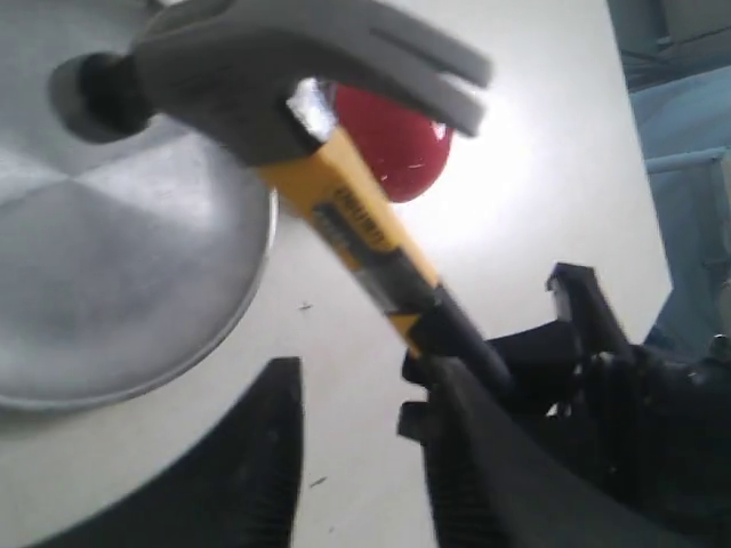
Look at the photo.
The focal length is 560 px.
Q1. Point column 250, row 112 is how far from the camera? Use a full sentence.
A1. The distance from the camera to point column 250, row 112 is 15.7 centimetres.

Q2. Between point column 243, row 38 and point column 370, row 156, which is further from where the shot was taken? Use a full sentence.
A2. Comparing how far point column 370, row 156 and point column 243, row 38 are from the camera, the farther is point column 370, row 156.

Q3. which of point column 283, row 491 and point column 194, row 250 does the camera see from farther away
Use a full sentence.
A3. Of point column 283, row 491 and point column 194, row 250, the one with the larger depth is point column 194, row 250.

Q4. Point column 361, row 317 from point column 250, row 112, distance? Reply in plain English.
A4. Straight-line distance, point column 361, row 317 to point column 250, row 112: 24.3 centimetres.

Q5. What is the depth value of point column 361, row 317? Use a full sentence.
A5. The range from the camera to point column 361, row 317 is 38.2 centimetres.

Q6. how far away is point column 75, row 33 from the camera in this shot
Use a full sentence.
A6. Along the camera's viewing axis, point column 75, row 33 is 25.0 centimetres out.

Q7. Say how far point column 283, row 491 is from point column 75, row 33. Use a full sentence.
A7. As the crow flies, point column 283, row 491 to point column 75, row 33 is 23.5 centimetres.

